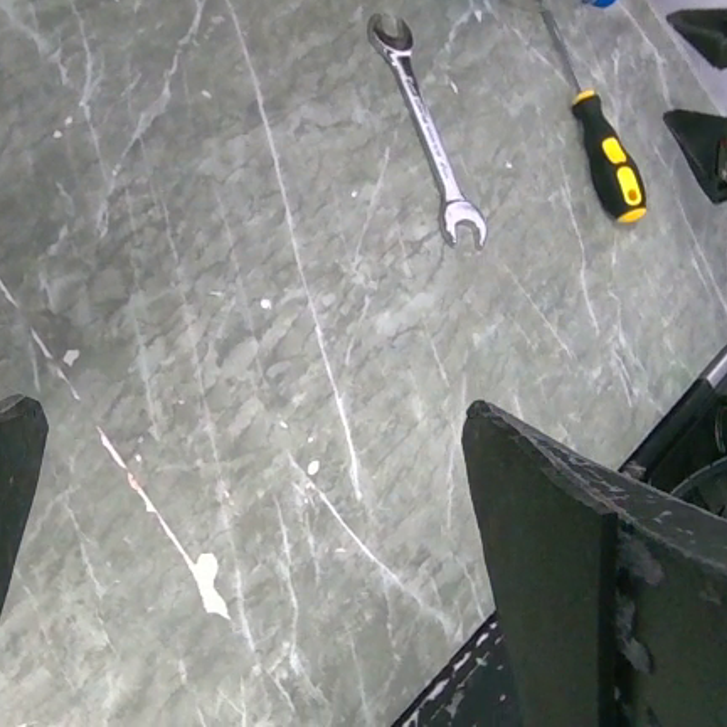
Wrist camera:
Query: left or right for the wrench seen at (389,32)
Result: right
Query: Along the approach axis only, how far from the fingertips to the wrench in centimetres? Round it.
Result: 39 cm
